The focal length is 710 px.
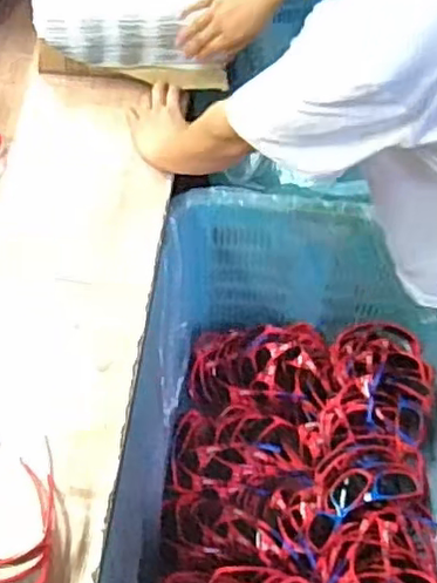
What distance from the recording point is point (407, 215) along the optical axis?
33.30 inches

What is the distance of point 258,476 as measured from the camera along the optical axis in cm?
104.7

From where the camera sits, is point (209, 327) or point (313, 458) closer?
point (313, 458)

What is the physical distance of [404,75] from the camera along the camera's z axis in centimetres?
59.0

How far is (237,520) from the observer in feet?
3.263

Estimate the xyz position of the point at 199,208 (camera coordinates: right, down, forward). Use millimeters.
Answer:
(-29, -117, 1028)

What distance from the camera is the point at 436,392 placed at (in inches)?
42.67

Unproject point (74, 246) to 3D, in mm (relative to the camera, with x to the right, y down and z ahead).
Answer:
(-196, -59, 953)

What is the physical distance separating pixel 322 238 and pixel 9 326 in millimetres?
482

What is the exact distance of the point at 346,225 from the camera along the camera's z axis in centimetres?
104.5

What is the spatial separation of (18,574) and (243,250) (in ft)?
1.971

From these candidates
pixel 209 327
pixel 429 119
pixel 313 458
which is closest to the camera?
pixel 429 119

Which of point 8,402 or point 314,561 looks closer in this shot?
point 8,402

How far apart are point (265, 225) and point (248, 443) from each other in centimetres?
32.5

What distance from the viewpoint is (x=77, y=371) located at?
83.5cm

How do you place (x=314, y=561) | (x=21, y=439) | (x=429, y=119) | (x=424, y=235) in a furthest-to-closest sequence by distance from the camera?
(x=314, y=561), (x=424, y=235), (x=21, y=439), (x=429, y=119)

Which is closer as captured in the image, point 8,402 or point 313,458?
point 8,402

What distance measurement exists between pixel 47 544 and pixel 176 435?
38.7 centimetres

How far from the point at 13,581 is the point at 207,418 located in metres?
0.483

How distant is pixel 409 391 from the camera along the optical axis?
1.084 m

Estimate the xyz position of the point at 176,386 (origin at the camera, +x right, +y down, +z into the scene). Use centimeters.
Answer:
(-6.5, 14.4, 106.5)

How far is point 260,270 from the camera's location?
45.28 inches

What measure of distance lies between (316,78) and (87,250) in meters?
0.405
